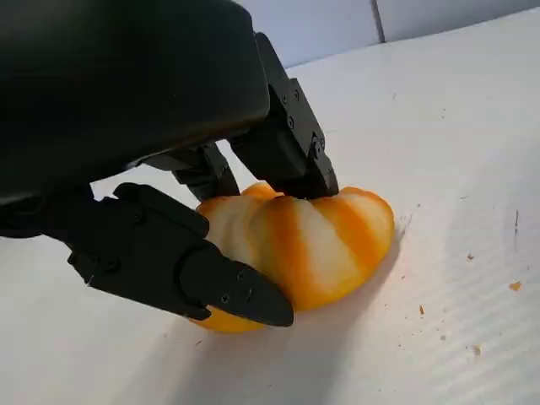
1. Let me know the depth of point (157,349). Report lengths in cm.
17.1 cm
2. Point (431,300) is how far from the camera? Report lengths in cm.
13.4 cm
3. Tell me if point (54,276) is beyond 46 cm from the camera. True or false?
False
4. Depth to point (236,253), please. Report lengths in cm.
13.5 cm
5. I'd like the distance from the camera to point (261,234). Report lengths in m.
0.138 m
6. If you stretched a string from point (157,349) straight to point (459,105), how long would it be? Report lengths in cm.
25.3 cm
